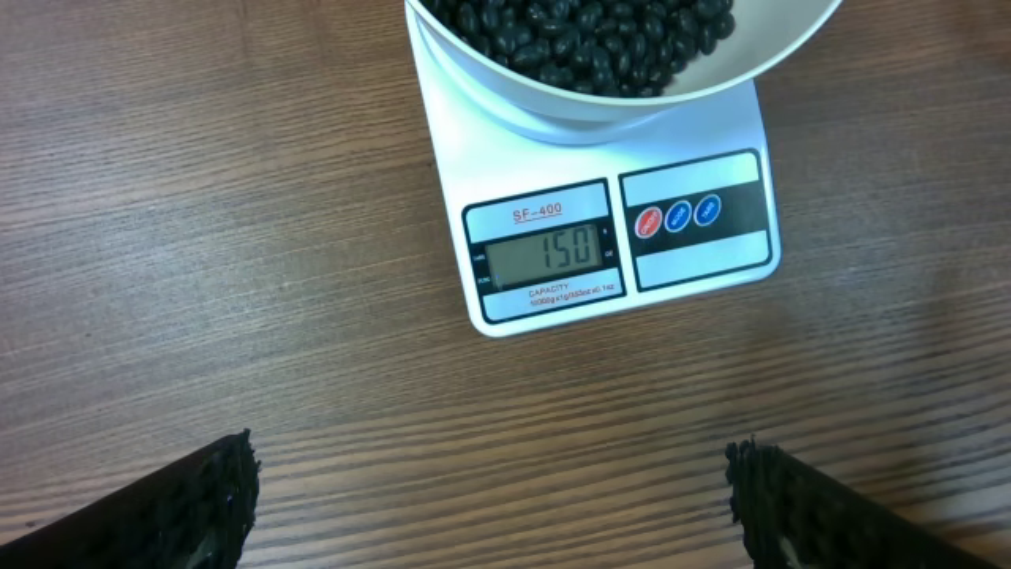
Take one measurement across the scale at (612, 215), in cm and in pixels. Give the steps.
Actual size ~ 15.1 cm
Edges: (440, 174), (758, 107)
Apparent size = sqrt((758 - 440)**2 + (174 - 107)**2) = 325 px
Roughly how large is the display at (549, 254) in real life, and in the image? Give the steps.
Actual size ~ 5.1 cm
Edges: (489, 268), (597, 244)
Apparent size = sqrt((597 - 489)**2 + (268 - 244)**2) = 111 px
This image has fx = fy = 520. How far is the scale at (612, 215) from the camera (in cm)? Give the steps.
Depth = focal length * actual size / apparent size = 520 * 15.1 / 325 = 24.2 cm
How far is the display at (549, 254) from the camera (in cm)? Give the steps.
Depth = focal length * actual size / apparent size = 520 * 5.1 / 111 = 23.9 cm
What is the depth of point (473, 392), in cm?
25.2
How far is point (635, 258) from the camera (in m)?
0.239
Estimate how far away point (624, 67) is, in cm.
19.7
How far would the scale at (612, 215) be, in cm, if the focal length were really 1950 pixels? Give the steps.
Depth = focal length * actual size / apparent size = 1950 * 15.1 / 325 = 90.6 cm
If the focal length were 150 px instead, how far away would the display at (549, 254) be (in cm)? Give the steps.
Depth = focal length * actual size / apparent size = 150 * 5.1 / 111 = 6.9 cm
